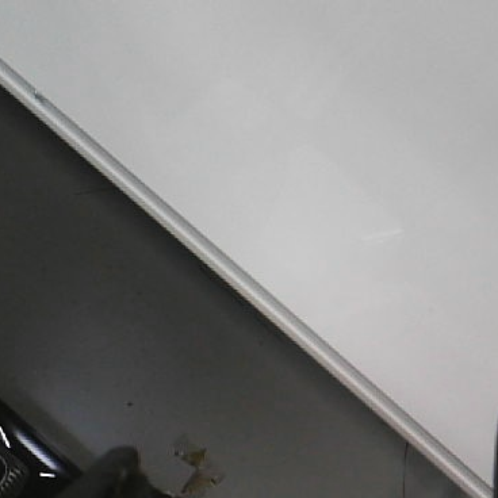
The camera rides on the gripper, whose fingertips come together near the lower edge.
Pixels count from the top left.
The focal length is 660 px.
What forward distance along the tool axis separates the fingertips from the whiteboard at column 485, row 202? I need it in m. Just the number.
0.262

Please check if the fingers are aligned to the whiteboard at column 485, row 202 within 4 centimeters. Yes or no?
no

